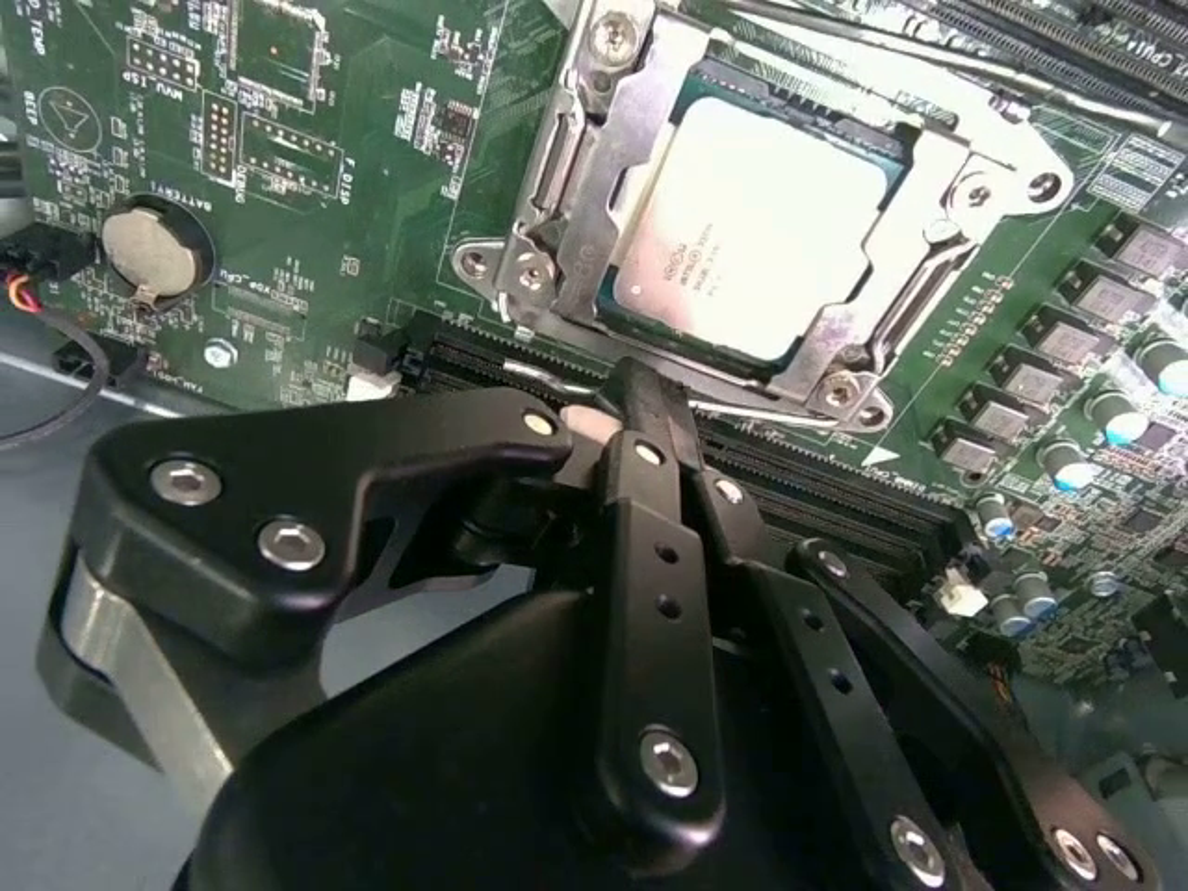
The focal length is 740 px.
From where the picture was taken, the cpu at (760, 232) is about 137 mm away.
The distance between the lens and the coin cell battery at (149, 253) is 156 mm.
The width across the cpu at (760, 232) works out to 44 mm.
